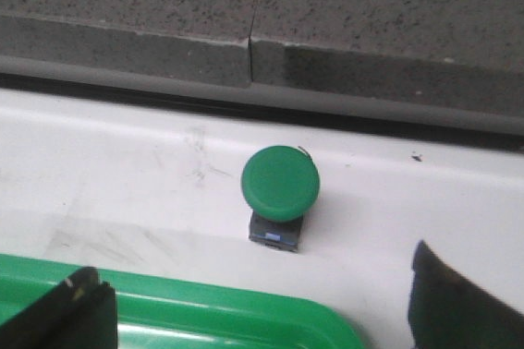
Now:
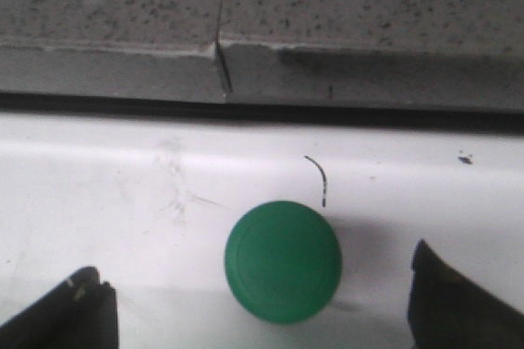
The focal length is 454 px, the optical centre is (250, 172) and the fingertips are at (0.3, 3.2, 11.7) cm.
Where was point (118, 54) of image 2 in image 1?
[185, 40]
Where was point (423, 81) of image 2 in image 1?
[380, 79]
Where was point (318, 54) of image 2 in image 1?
[313, 52]
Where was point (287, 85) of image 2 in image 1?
[291, 77]
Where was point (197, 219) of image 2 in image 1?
[213, 184]
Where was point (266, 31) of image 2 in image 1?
[281, 34]
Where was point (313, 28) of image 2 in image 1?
[311, 35]
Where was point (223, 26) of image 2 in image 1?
[254, 28]
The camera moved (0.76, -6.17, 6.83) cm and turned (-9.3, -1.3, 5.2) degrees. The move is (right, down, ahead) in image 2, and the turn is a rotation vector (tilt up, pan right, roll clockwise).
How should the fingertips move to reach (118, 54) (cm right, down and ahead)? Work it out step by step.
Same point in image 1: (185, 40)
Lens distortion: small
Without the rotation = (185, 40) rotated by (9.3, 1.3, -5.2) degrees = (176, -37)
Parallax in y = -37 - 54 = -91 px
Pixels from centre = -37 - 172 = -209 px
Depth = (focal length * move down - pixels from centre * move ahead) / parallax = (454 * (-6.17) - (-209) * 6.83) / (-91) = (-2801.18 - (-1427.47)) / (-91) = -1373.71 / (-91) = 15.1 cm
Right of the camera = (x - centre x) * depth / focal length = (118 - 250) * 15.1 / 454 = -4.4 cm
Down from the camera = (y - centre y) * depth / focal length = (54 - 172) * 15.1 / 454 = -3.9 cm
Offset = (right, down, depth) - fingertips = (-4.4, -3.9, 15.1) - (0.3, 3.2, 11.7) = (-4.7, -7.1, 3.4) cm
If I closed now, would that point be between the fingertips? no
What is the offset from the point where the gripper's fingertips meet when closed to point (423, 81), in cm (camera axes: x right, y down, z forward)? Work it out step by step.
Same point in image 1: (380, 79)
Lens distortion: small
Without the rotation = (380, 79) rotated by (9.3, 1.3, -5.2) degrees = (385, -15)
Parallax in y = -15 - 81 = -96 px
Pixels from centre = -15 - 172 = -187 px
Depth = (focal length * move down - pixels from centre * move ahead) / parallax = (454 * (-6.17) - (-187) * 6.83) / (-96) = (-2801.18 - (-1277.21)) / (-96) = -1523.97 / (-96) = 15.9 cm
Right of the camera = (x - centre x) * depth / focal length = (423 - 250) * 15.9 / 454 = 6.1 cm
Down from the camera = (y - centre y) * depth / focal length = (81 - 172) * 15.9 / 454 = -3.2 cm
Offset = (right, down, depth) - fingertips = (6.1, -3.2, 15.9) - (0.3, 3.2, 11.7) = (5.8, -6.4, 4.2) cm
If I closed now, would that point be between the fingertips? no
